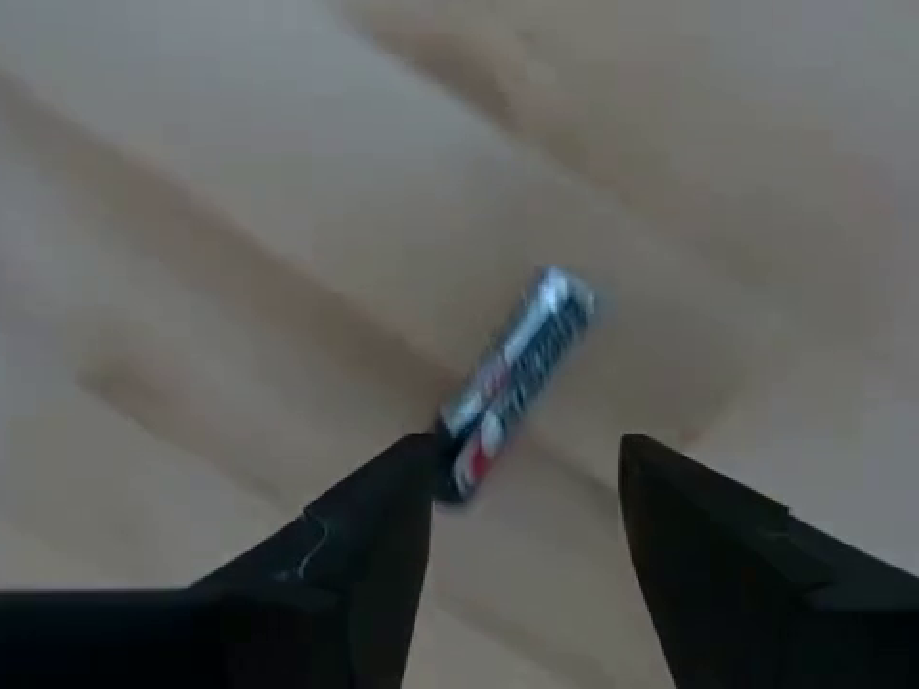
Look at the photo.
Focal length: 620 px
Centering the tool tip on the battery calls for a sideways translation of 9 mm left.
